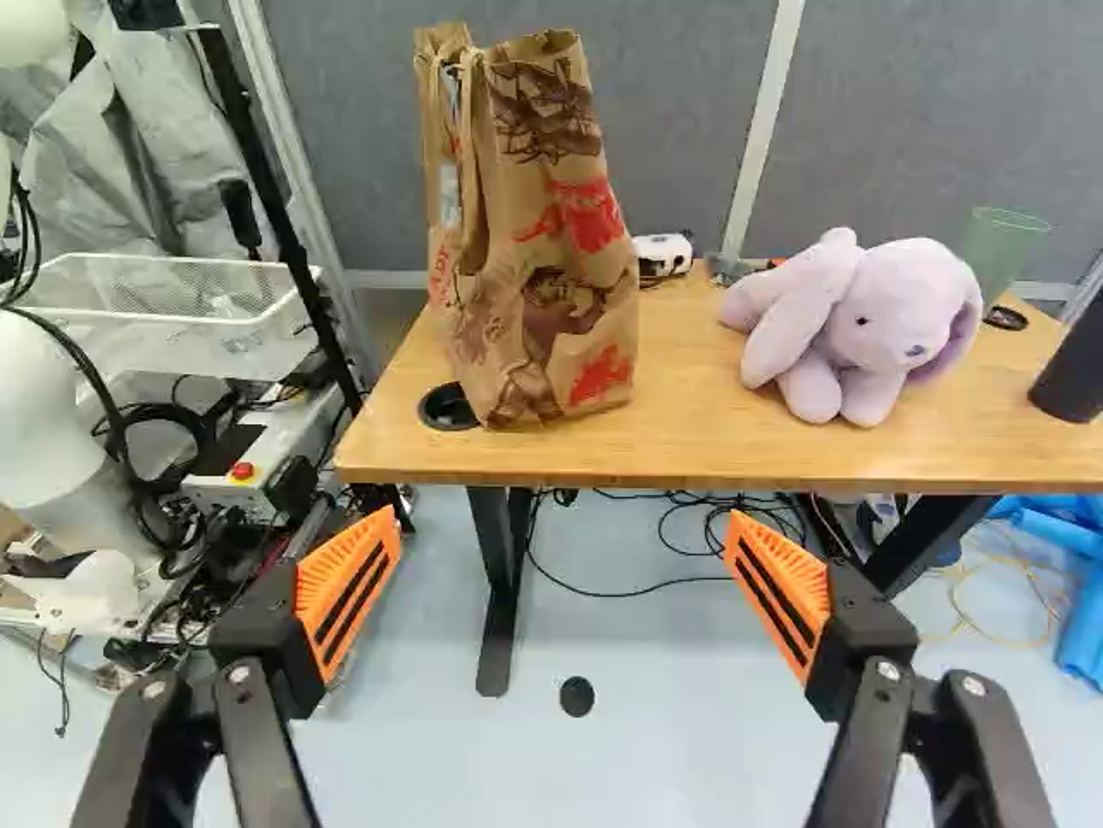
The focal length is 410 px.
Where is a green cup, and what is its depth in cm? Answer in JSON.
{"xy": [998, 252], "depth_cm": 51.7}
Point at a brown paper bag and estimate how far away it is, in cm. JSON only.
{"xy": [555, 261], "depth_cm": 32.6}
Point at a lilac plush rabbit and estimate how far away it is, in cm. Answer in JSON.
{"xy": [883, 319], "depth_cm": 38.1}
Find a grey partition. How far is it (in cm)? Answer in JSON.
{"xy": [690, 85], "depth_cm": 70.4}
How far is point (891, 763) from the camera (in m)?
0.08
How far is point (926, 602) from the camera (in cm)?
99.1
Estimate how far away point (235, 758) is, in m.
0.09
